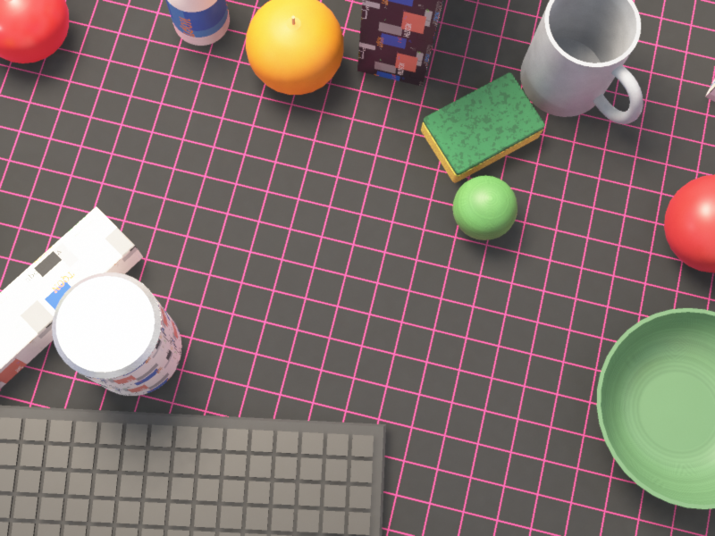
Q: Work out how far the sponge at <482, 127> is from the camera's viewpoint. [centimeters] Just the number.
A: 81.1
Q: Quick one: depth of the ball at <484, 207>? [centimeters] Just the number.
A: 76.9
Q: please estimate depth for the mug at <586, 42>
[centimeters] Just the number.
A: 85.0
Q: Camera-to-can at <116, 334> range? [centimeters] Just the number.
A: 67.6
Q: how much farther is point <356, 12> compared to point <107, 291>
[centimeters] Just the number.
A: 17.8
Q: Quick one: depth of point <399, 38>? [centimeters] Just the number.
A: 77.3
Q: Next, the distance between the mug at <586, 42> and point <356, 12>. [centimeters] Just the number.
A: 19.9
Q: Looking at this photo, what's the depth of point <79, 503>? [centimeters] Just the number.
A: 73.8
